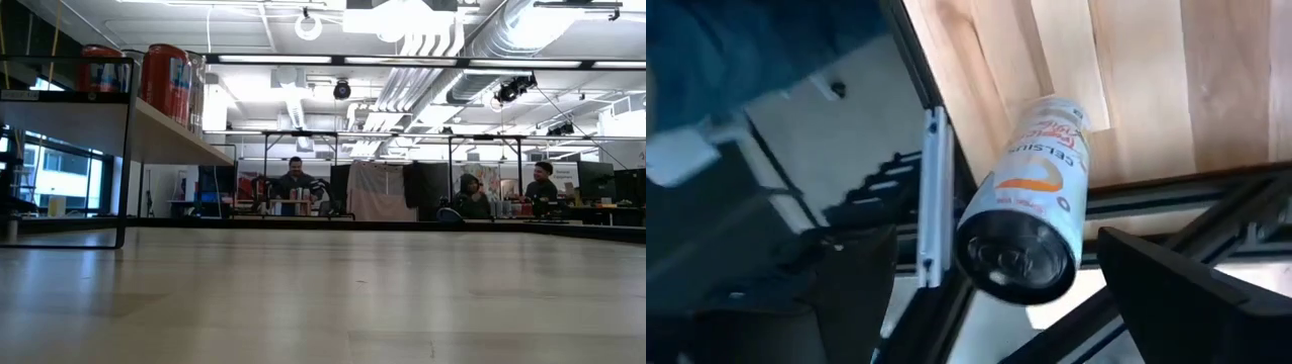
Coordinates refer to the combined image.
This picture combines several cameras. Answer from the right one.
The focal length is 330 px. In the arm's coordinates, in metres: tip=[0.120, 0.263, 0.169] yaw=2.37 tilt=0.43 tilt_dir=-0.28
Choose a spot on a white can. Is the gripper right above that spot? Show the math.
White can: pixel (1029, 212)
Where the gripper would land: (1046, 155)
Gap right in the image ≈ 0.001 m
Gap up in the image ≈ -0.009 m
Image right, in the arm's axes = (cos(yaw), sin(yaw)) = (cos(2.37), sin(2.37)) = (-0.717, 0.697)
Image up, in the arm's axes = (-sin(yaw), cos(yaw)) = (-0.697, -0.717)
Move = gap right * image right + gap up * image up = 0.001 * (-0.717, 0.697) + (-0.009) * (-0.697, -0.717) = (0.006, 0.007) m
Target = tip + move = (0.120, 0.263) + (0.006, 0.007) = (0.126, 0.270) m
Length of the move = sqrt(0.006^2 + 0.007^2) = 0.009 m
Lined up (within 0.02 m)? 0.009 < 0.02, so yes
